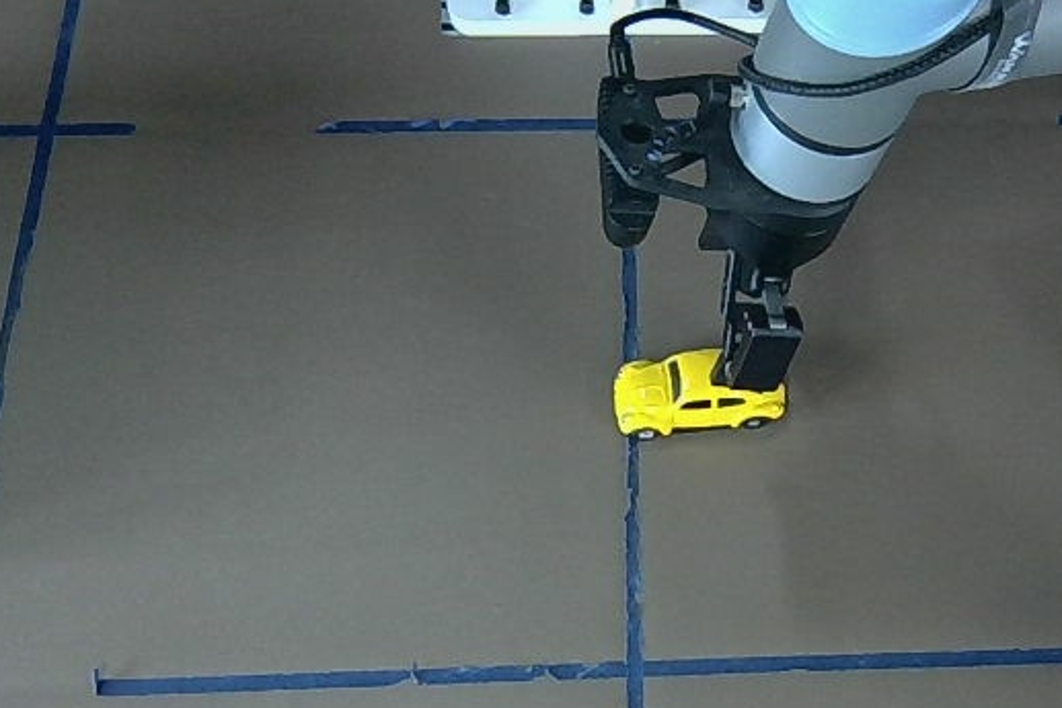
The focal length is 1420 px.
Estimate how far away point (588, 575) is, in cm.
85.4
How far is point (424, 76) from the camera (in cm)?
100.9
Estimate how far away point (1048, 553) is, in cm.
87.7
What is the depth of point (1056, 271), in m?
0.966
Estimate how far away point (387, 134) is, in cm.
98.2
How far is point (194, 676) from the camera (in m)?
0.818
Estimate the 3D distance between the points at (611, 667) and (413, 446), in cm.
19.1
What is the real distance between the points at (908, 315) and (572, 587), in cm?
29.1
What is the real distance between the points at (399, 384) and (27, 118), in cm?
33.9
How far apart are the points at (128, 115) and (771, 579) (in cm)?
55.1
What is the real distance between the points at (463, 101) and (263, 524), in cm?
34.3
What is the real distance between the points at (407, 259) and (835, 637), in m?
0.380
